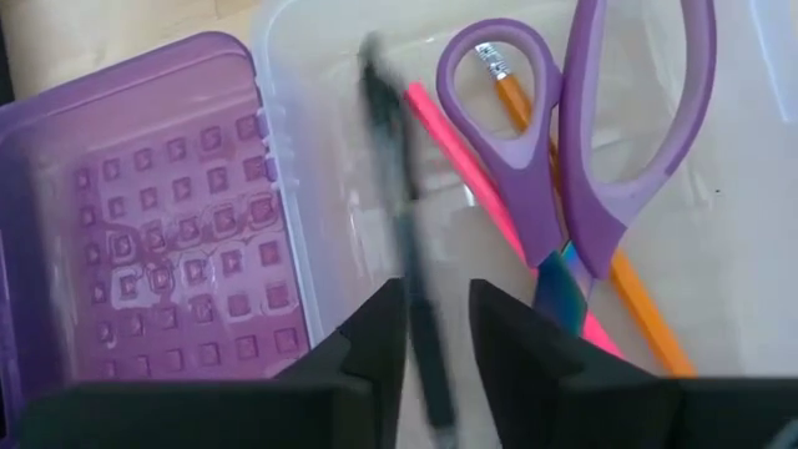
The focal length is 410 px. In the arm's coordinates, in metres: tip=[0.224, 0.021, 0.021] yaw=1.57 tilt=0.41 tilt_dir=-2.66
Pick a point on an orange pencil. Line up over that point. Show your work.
Orange pencil: at (630, 281)
Going straight down, the gripper lands at: (449, 283)
Offset right in the image ~ 0.058 m
Offset up in the image ~ 0.002 m
Image right, in the arm's axes = (cos(yaw), sin(yaw)) = (cos(1.57), sin(1.57)) = (0.001, 1.000)
Image up, in the arm's axes = (-sin(yaw), cos(yaw)) = (-1.000, 0.001)
Move = offset right * image right + offset up * image up = 0.058 * (0.001, 1.000) + 0.002 * (-1.000, 0.001) = (-0.002, 0.058) m
Goal = tip + move = (0.224, 0.021) + (-0.002, 0.058) = (0.222, 0.079) m
Distance to move = sqrt((-0.002)**2 + 0.058**2) = 0.058 m
Lined up to begin with (within 0.02 m)? 0.058 >= 0.02, so no
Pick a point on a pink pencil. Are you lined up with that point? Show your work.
Pink pencil: at (480, 187)
Going straight down, the gripper lands at: (449, 283)
Offset right in the image ~ 0.011 m
Offset up in the image ~ 0.032 m
Image right, in the arm's axes = (cos(yaw), sin(yaw)) = (cos(1.57), sin(1.57)) = (0.001, 1.000)
Image up, in the arm's axes = (-sin(yaw), cos(yaw)) = (-1.000, 0.001)
Move = offset right * image right + offset up * image up = 0.011 * (0.001, 1.000) + 0.032 * (-1.000, 0.001) = (-0.032, 0.011) m
Goal = tip + move = (0.224, 0.021) + (-0.032, 0.011) = (0.192, 0.032) m
Distance to move = sqrt((-0.032)**2 + 0.011**2) = 0.034 m
Lined up (within 0.02 m)? 0.034 >= 0.02, so no
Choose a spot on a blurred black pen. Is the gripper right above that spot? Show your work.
Blurred black pen: at (405, 212)
Going straight down, the gripper lands at: (449, 283)
Offset right in the image ~ -0.015 m
Offset up in the image ~ 0.025 m
Image right, in the arm's axes = (cos(yaw), sin(yaw)) = (cos(1.57), sin(1.57)) = (0.001, 1.000)
Image up, in the arm's axes = (-sin(yaw), cos(yaw)) = (-1.000, 0.001)
Move = offset right * image right + offset up * image up = -0.015 * (0.001, 1.000) + 0.025 * (-1.000, 0.001) = (-0.025, -0.015) m
Goal = tip + move = (0.224, 0.021) + (-0.025, -0.015) = (0.199, 0.006) m
Distance to move = sqrt((-0.025)**2 + (-0.015)**2) = 0.029 m
Lined up (within 0.02 m)? 0.029 >= 0.02, so no
